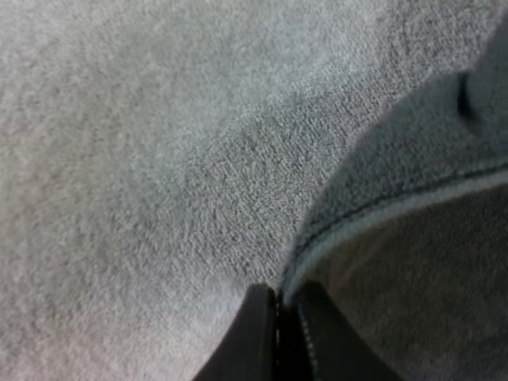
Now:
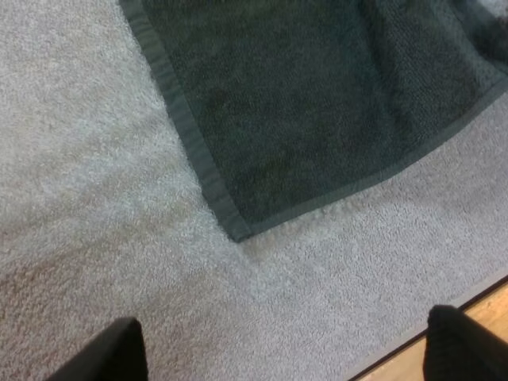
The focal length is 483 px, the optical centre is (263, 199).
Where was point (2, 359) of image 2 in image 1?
out of view
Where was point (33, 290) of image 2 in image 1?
out of view
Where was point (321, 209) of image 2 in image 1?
out of view
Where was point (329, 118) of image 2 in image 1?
out of view
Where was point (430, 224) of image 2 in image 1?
out of view
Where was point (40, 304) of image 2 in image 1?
out of view
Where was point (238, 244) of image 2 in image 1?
out of view
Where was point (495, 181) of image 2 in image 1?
out of view
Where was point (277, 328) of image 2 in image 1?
out of view
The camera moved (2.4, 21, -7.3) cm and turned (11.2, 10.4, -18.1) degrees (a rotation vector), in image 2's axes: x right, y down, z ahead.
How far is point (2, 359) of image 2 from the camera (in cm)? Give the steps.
Match in image 1: out of view, so can't triangulate
Depth ≈ 28.4 cm
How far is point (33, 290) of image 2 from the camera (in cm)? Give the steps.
Match in image 1: out of view, so can't triangulate
Depth ≈ 29.1 cm
